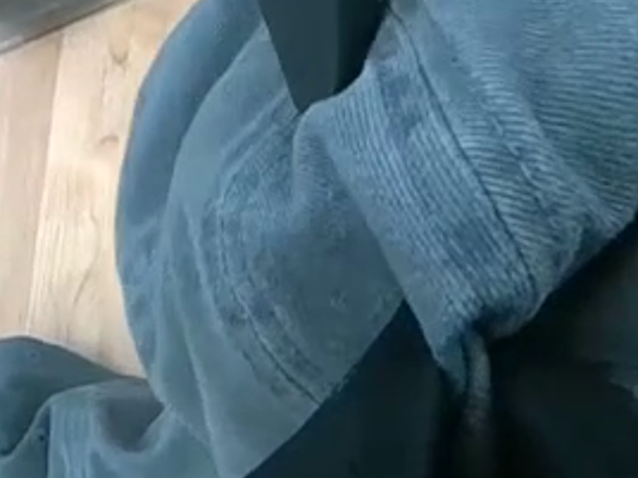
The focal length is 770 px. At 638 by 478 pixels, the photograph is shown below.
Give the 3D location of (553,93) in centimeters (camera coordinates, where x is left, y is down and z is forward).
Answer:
(-2.8, -1.7, 9.0)

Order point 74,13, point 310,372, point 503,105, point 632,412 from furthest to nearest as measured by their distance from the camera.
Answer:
point 74,13
point 310,372
point 503,105
point 632,412

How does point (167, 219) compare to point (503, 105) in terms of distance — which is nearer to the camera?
point (503, 105)

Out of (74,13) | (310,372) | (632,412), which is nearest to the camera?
(632,412)

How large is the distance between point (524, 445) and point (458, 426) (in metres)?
0.011

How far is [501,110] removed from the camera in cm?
9.0

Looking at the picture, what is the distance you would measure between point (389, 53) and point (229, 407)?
0.061 metres

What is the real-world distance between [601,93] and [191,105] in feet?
0.263

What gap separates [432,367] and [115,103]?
39.5cm

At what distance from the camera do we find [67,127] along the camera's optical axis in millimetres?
455

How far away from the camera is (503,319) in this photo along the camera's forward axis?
0.086m

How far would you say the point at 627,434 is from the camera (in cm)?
6.6

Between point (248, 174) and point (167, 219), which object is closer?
point (248, 174)

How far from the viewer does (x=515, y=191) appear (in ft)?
0.287

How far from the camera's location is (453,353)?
0.279ft

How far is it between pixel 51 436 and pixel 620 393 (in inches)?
12.35

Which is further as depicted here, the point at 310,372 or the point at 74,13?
the point at 74,13

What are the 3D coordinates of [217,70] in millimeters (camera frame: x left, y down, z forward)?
(18, -31, 141)

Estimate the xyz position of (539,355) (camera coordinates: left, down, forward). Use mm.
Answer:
(-25, 13, 85)

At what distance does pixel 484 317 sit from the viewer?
0.281 ft

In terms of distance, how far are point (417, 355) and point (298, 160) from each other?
0.121 feet

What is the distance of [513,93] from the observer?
91 millimetres

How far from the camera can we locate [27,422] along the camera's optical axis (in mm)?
368
